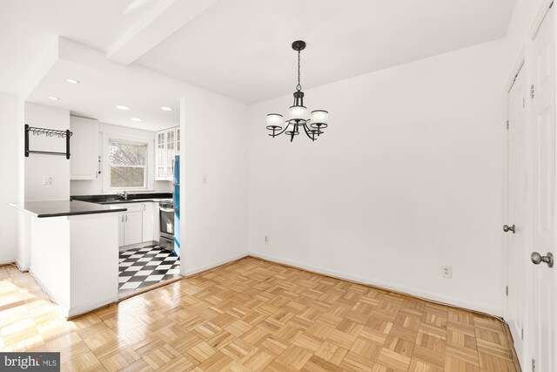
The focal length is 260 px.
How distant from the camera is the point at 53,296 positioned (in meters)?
2.62

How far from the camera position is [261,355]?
187 centimetres

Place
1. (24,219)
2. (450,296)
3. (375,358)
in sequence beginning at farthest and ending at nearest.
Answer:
(24,219) → (450,296) → (375,358)

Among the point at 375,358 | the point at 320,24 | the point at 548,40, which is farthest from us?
the point at 320,24

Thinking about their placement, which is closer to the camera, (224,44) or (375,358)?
(375,358)

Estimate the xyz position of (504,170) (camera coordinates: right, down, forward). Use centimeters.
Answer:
(202, -14, 229)

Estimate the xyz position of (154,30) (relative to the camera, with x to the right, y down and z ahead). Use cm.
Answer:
(-100, -125, 207)

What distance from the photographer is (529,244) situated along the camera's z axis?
1.44 meters

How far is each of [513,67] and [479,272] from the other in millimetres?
1799

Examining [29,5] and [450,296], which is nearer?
[29,5]

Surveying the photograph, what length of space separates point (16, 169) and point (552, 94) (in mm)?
5649

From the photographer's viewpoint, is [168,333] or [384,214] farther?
[384,214]

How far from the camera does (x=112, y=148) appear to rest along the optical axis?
498 cm

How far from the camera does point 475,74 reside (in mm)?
2465

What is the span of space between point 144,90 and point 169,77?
34 centimetres

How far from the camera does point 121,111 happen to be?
158 inches

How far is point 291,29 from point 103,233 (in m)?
2.58

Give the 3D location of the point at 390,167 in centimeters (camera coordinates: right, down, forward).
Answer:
(128, -21, 294)

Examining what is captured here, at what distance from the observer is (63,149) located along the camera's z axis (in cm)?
376

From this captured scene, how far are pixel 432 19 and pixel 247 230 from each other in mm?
3591

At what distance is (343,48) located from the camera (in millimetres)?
2529

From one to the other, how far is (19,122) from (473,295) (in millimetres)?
5991

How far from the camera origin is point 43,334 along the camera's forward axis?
2049mm
